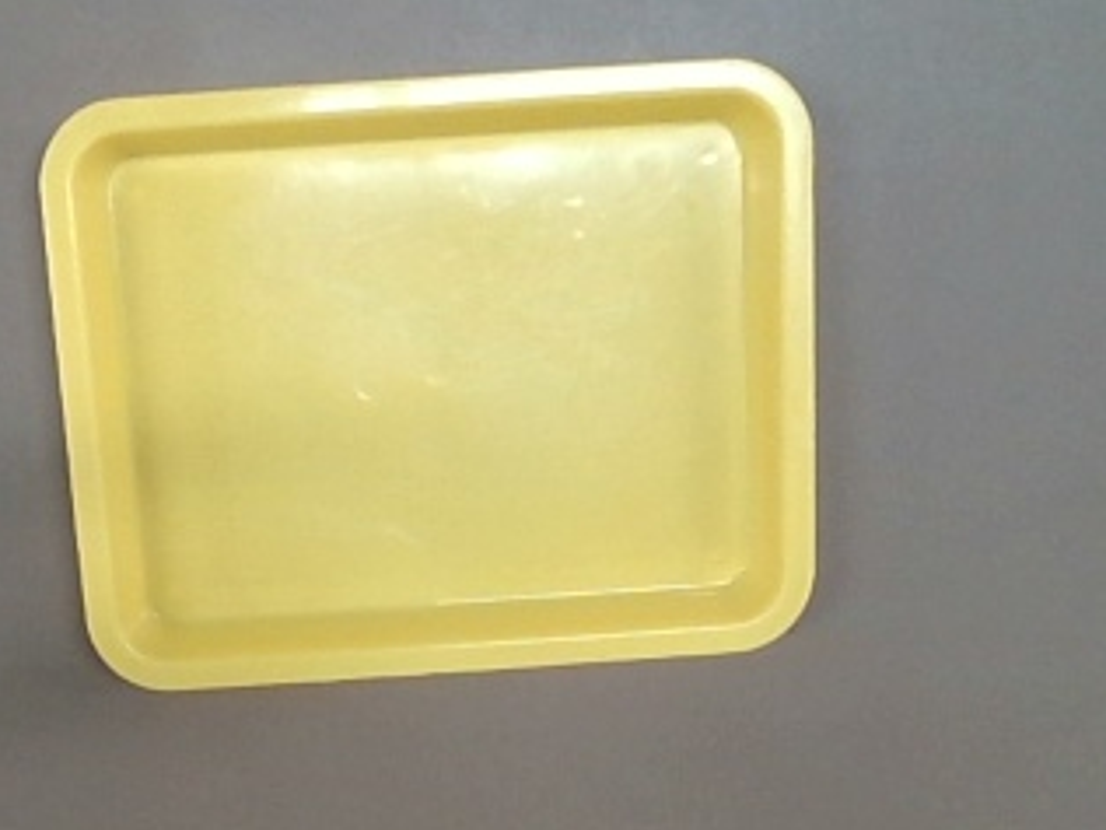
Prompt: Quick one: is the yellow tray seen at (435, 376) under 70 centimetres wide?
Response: Yes.

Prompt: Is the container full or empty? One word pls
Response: Empty

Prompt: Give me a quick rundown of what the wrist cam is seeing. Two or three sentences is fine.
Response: A shallow yellow tray with rounded corners and a raised rim sits on a plain grey surface. It has nothing in it, and light is reflecting off its glossy base and rim. No other objects are in view.

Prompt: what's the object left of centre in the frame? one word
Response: Tray

